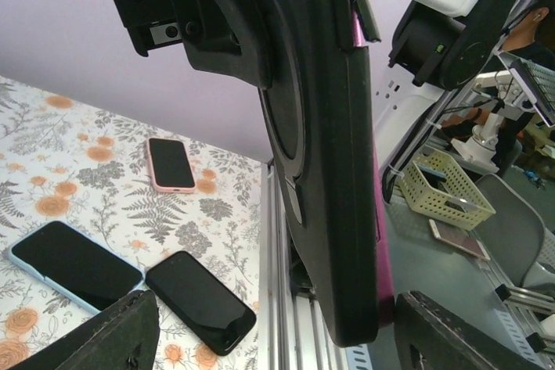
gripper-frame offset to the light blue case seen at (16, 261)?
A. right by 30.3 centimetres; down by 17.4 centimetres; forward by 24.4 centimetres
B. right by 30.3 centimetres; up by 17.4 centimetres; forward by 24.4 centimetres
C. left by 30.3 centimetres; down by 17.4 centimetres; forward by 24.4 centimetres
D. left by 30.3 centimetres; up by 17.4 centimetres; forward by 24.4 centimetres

C

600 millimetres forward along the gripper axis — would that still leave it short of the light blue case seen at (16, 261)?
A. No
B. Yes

A

